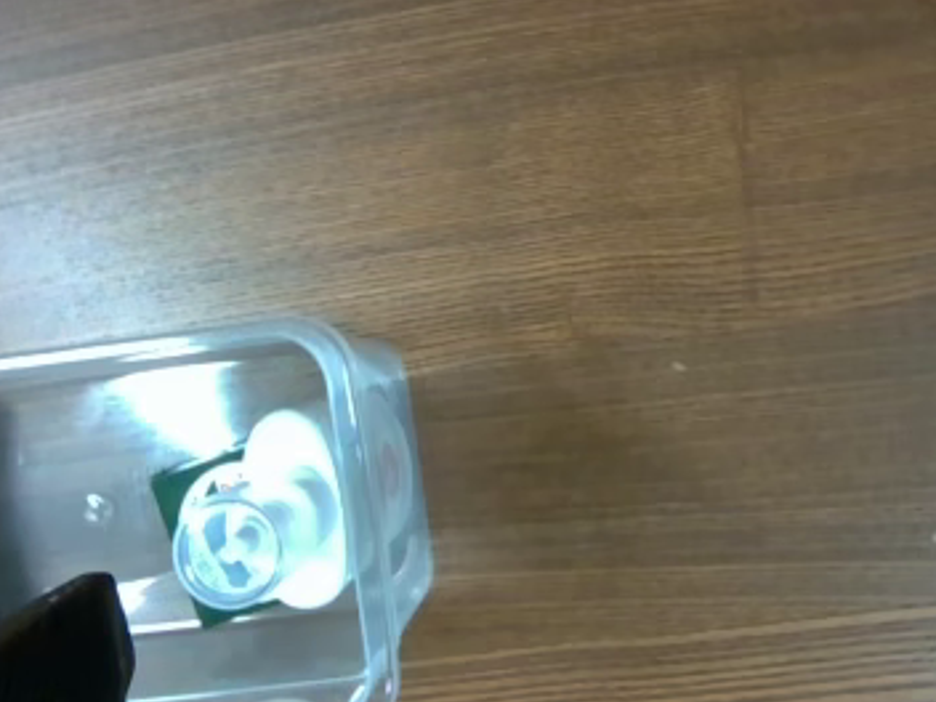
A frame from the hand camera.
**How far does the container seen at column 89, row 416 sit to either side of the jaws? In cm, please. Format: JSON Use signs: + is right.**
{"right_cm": -20.9}

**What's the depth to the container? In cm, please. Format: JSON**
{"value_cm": 37.5}

